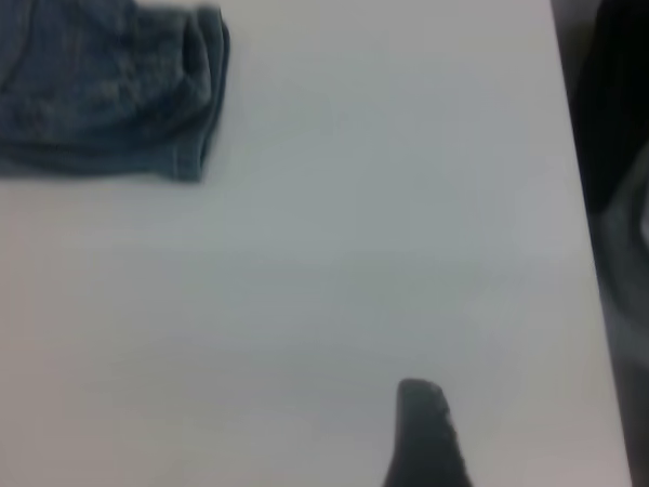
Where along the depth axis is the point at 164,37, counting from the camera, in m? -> 0.548 m
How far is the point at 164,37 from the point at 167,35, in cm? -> 0.3 cm
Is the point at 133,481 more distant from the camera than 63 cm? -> no
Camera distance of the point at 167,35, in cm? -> 54.9 cm
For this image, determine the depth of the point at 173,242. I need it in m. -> 0.473 m
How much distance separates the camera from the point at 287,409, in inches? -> 16.1 in
